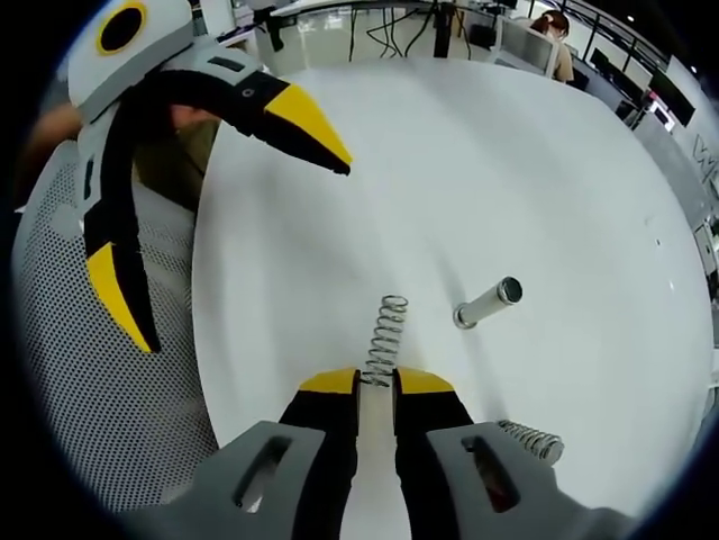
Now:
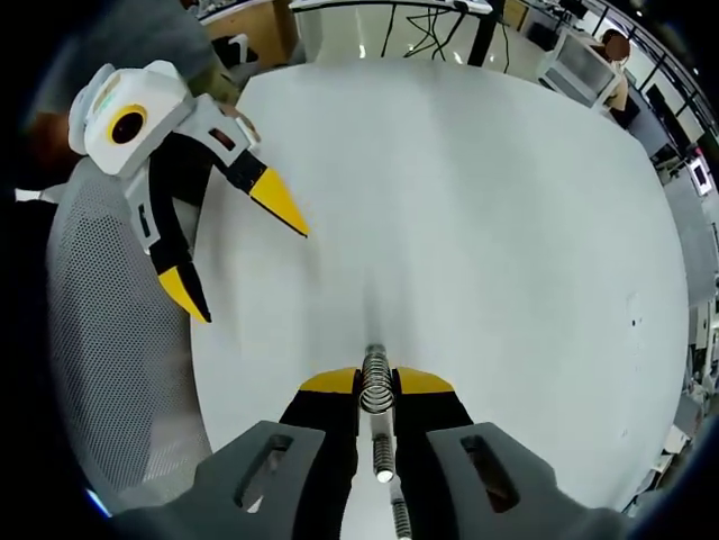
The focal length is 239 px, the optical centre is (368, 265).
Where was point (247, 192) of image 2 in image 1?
[261, 110]
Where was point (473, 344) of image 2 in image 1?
[537, 268]
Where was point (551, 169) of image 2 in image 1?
[531, 117]
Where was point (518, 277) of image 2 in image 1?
[546, 199]
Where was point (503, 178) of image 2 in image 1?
[495, 125]
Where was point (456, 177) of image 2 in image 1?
[454, 127]
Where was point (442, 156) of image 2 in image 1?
[434, 114]
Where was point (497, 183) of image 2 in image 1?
[492, 129]
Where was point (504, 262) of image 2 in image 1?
[529, 187]
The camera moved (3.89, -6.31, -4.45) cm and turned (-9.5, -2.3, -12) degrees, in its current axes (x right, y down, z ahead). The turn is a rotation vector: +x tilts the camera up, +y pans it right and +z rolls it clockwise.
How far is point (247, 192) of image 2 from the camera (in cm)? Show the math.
Same point in image 1: (261, 110)
Lens distortion: too large to triangulate
Estimated depth: about 12.7 cm
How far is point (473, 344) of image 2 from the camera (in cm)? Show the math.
Same point in image 1: (537, 268)
Lens distortion: too large to triangulate
Estimated depth: about 18.4 cm
